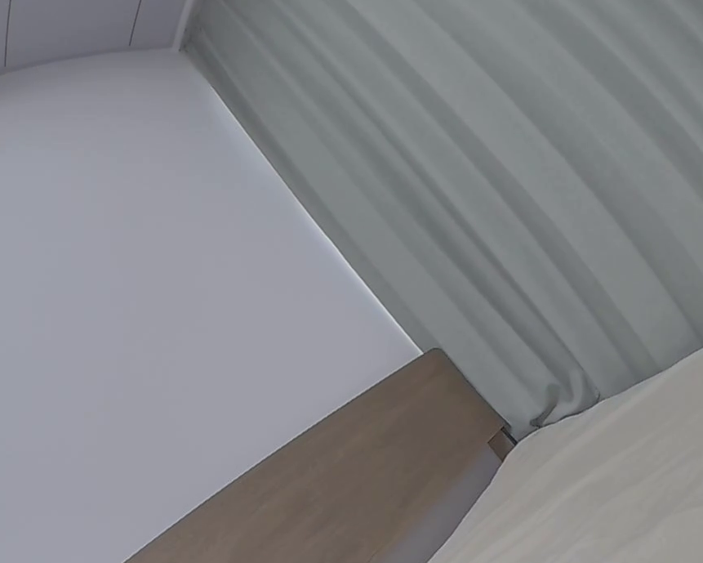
Estimate how far pixel [153, 347] lies from pixel [397, 306] in the physical scene. Report lengths in m.
0.81

From this vantage point, how far off is pixel [667, 524] in m?
0.38

How far off is pixel [617, 99] from whoever took this picture in m?
0.92

